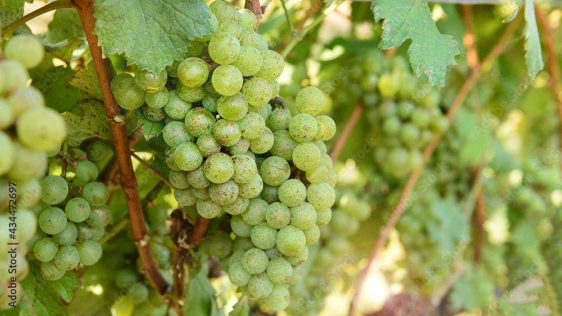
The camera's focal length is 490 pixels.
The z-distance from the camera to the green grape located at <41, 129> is 13 centimetres.
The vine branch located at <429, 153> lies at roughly 37 centimetres from the camera.
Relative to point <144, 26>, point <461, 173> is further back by 22 centimetres.
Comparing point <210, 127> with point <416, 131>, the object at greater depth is point <416, 131>.
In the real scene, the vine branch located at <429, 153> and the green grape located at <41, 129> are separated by 30 centimetres, point to point.
